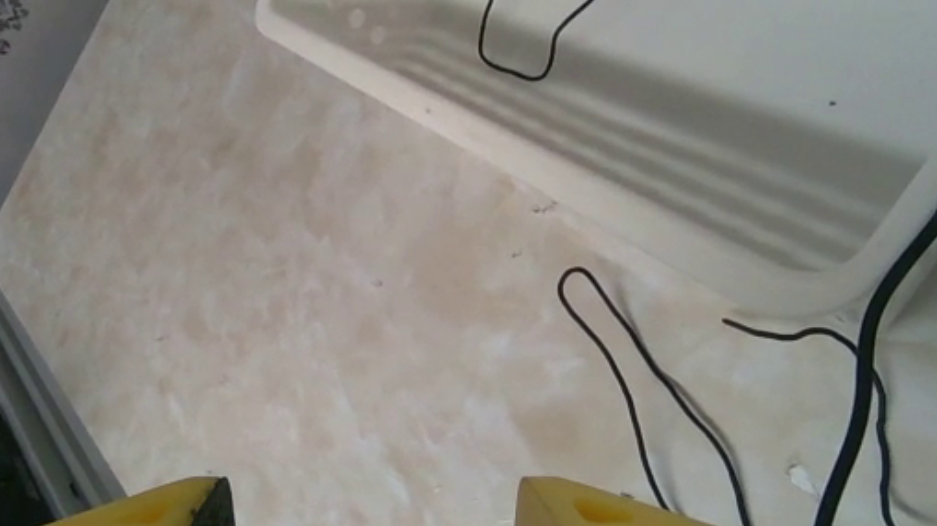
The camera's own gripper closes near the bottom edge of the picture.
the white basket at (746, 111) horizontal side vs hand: Right
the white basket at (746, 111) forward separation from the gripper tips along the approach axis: 7 inches
